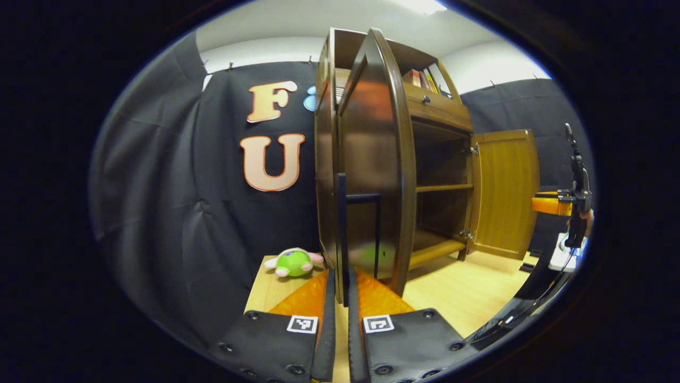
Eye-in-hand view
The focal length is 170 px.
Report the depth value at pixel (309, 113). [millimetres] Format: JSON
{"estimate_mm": 767}

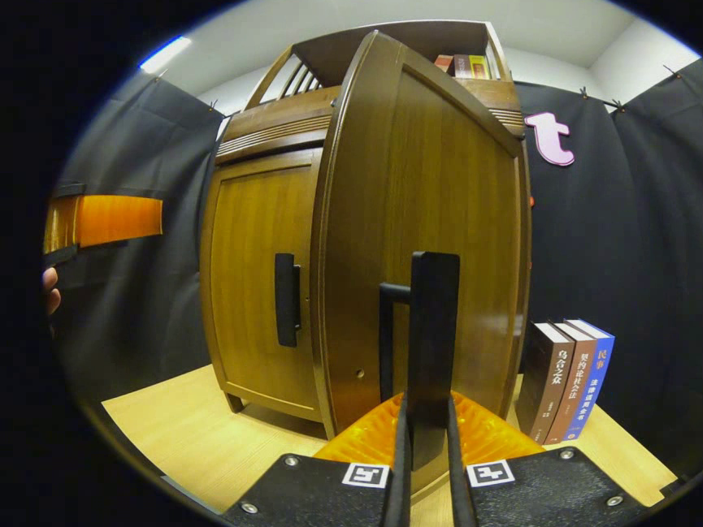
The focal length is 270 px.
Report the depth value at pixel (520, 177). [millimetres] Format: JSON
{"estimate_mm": 284}

